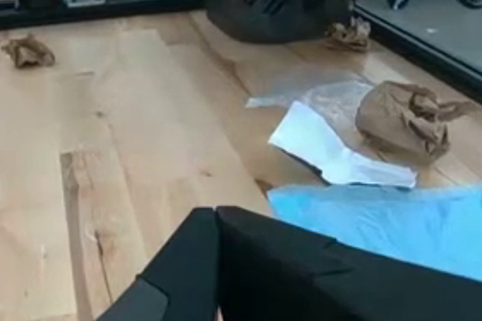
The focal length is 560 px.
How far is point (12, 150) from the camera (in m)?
0.45
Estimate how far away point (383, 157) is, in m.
0.42
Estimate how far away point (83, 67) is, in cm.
59.1
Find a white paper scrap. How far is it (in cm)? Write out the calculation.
Location: (304, 136)
Edges: (282, 121), (384, 185)
Size in pixels = √((384 - 282)² + (185 - 121)²) = 120 px
Real size ≈ 8.8 cm
Depth = focal length × real size / size in pixels = 560 × 8.8 / 120 = 41.1 cm
